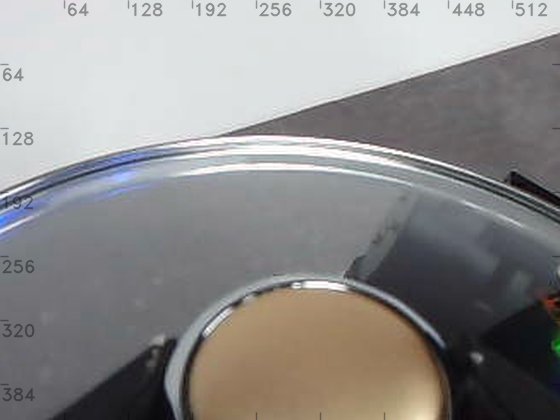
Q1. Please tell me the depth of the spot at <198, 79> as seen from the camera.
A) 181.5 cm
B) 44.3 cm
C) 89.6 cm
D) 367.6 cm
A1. C

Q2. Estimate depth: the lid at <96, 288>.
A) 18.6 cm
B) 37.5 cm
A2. A

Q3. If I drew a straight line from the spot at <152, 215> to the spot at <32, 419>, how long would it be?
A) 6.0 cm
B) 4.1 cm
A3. A

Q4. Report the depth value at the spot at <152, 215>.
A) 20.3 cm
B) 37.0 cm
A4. A

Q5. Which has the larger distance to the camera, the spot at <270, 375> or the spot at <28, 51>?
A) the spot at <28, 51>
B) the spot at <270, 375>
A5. A

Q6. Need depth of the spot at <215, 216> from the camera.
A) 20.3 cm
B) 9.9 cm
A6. A

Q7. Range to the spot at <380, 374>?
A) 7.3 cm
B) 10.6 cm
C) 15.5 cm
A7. B

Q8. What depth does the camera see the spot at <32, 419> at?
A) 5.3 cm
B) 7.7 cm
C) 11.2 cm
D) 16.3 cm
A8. D

